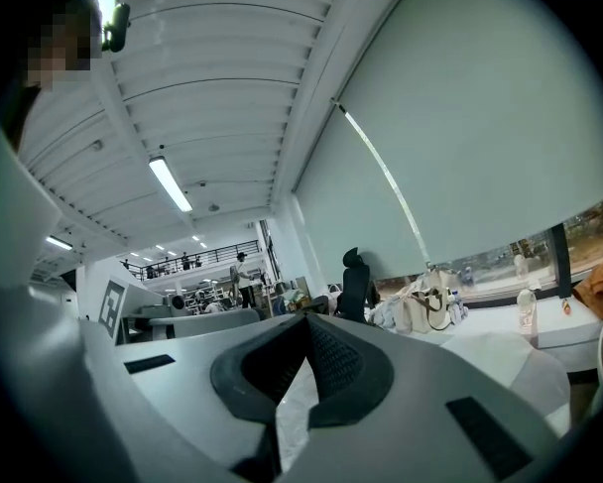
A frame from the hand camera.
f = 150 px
Please give distance of the spot at x=424, y=131 from the spot at x=222, y=224. [feet] Answer: 12.3 ft
In this picture, how far from the camera is the spot at x=332, y=270 in feet? Answer: 6.9 ft
Farther one, the spot at x=222, y=224 or the spot at x=277, y=163? Answer: the spot at x=222, y=224
In this picture, how far from the camera is the spot at x=424, y=131 in feet? Answer: 2.1 ft
